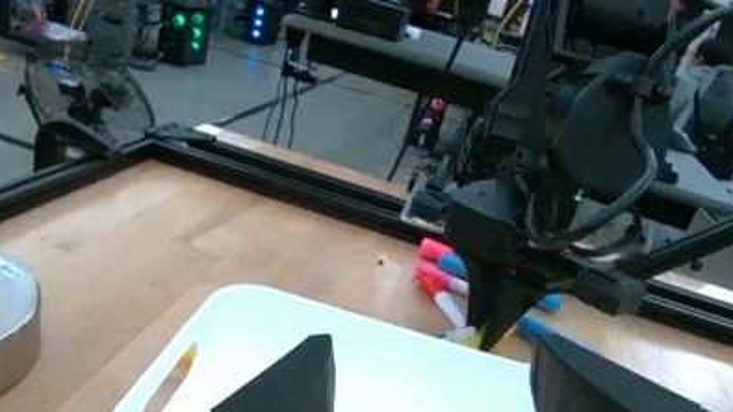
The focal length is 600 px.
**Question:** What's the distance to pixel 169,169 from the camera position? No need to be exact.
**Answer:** 64 cm

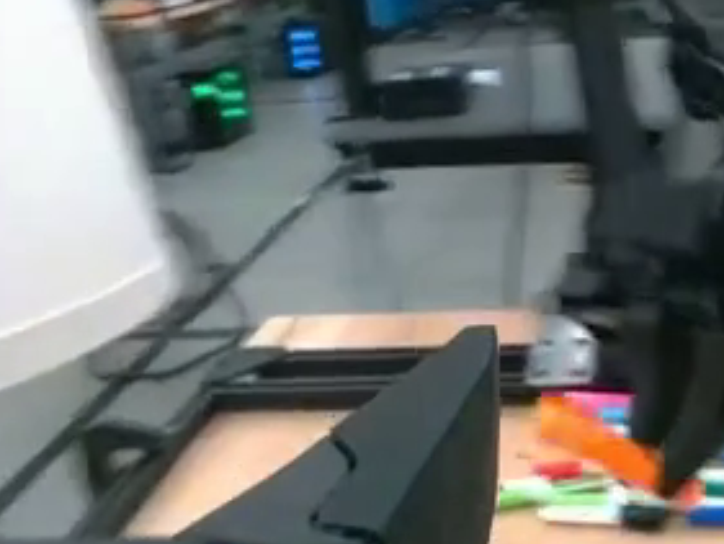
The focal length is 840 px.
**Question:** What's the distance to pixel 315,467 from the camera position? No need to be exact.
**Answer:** 7 cm

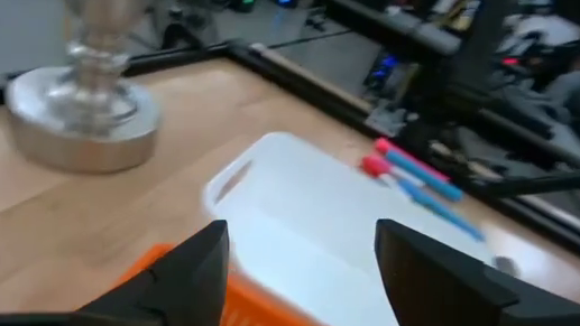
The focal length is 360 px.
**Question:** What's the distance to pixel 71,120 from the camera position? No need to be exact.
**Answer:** 28 cm

